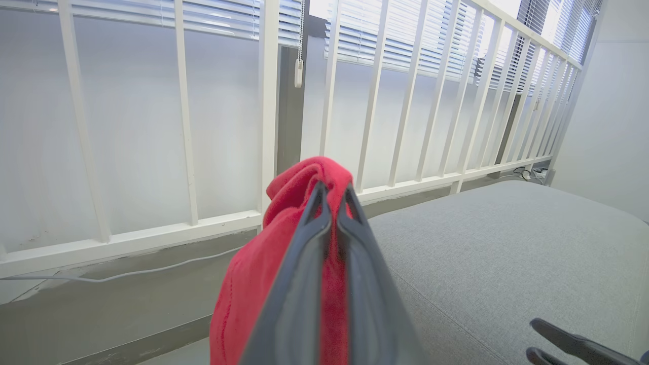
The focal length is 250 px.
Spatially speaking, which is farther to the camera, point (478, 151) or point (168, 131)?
point (478, 151)

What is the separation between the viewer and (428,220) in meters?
0.65

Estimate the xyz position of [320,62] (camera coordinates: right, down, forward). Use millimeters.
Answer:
(-12, -419, 924)

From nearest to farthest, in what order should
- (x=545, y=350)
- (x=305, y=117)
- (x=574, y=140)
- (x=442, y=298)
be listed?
(x=545, y=350) < (x=442, y=298) < (x=305, y=117) < (x=574, y=140)

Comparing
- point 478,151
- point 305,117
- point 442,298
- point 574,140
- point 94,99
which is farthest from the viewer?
point 574,140

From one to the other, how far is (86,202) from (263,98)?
0.62m

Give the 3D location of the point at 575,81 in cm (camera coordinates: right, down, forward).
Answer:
(207.3, -76.1, 193.3)

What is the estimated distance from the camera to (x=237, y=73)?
842 mm

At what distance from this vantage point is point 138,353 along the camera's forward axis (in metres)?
0.54

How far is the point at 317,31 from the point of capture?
34.58 inches

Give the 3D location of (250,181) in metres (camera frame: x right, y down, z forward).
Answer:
(-0.289, 0.031, 0.979)

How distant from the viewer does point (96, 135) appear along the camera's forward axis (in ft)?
2.20

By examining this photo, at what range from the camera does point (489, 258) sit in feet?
1.65

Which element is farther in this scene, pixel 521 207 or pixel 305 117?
pixel 305 117

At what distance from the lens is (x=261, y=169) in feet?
2.37

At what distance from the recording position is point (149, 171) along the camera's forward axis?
78.4 centimetres

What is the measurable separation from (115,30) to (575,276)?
1.22 m

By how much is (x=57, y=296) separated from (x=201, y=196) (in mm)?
459

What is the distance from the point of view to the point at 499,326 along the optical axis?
0.37 metres

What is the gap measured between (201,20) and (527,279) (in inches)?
37.16

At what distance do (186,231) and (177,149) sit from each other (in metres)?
0.30

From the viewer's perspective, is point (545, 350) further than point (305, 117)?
No

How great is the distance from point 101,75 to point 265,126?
0.47m
